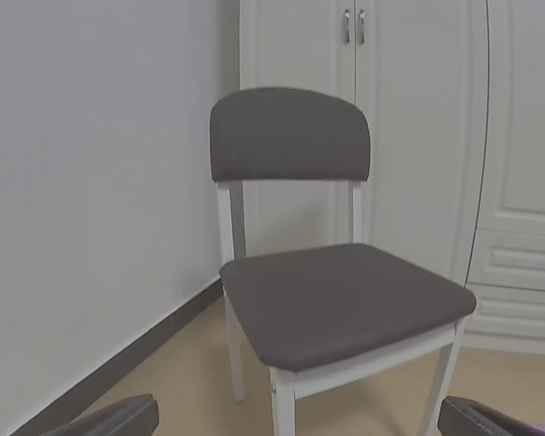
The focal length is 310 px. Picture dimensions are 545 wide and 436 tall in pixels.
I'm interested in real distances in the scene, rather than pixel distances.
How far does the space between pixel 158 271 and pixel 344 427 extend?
767 mm

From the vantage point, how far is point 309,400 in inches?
30.71

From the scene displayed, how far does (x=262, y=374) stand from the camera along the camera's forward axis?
898 mm

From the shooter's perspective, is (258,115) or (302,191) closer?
(258,115)

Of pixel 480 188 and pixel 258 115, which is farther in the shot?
pixel 480 188

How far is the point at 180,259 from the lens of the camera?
45.41 inches

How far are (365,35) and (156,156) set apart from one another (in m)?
0.765

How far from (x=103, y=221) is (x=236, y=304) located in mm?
563

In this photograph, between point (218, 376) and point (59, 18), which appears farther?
point (218, 376)

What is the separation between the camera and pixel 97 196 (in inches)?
31.62

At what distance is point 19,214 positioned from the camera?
0.597m

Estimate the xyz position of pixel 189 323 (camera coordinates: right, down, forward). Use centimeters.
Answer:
(-33.9, 42.1, 120.1)

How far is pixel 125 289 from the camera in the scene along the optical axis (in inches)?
35.64

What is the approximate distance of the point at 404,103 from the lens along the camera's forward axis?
2.837 feet

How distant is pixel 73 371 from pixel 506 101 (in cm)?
143.8

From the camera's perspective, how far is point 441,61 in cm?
79.3

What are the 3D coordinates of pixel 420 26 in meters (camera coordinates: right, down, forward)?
(0.425, -0.578, 0.793)

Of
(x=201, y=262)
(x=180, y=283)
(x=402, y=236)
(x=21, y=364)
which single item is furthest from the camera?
(x=201, y=262)

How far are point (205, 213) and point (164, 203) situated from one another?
0.817 feet

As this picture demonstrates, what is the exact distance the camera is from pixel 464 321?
46.9cm

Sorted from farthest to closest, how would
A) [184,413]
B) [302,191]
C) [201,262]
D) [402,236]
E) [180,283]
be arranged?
[201,262], [180,283], [302,191], [402,236], [184,413]

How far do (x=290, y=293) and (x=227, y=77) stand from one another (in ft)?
3.880

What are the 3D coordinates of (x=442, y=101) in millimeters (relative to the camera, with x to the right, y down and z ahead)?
(492, -353, 818)
